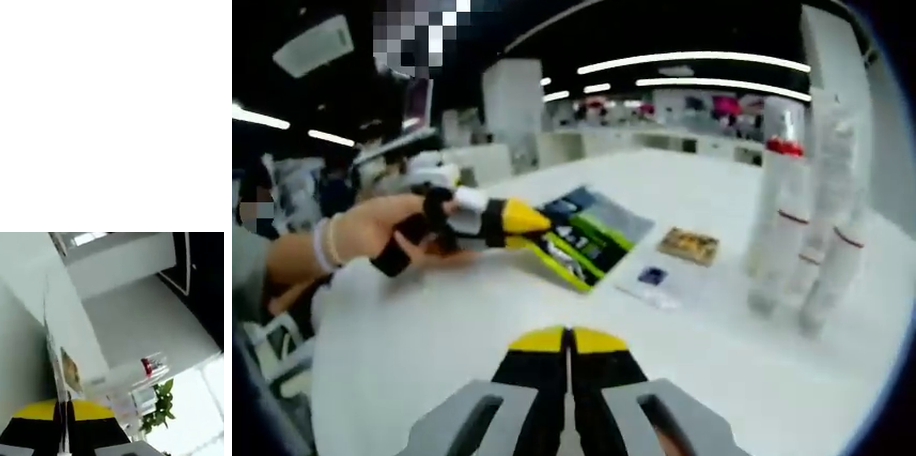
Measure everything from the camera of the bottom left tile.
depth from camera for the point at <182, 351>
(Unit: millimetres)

2776 mm

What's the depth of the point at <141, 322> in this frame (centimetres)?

329.4 cm

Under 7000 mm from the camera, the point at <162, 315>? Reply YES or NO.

YES

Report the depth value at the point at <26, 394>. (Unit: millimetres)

127 mm

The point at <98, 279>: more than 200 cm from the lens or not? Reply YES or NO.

YES

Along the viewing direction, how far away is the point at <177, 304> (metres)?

3.395 m

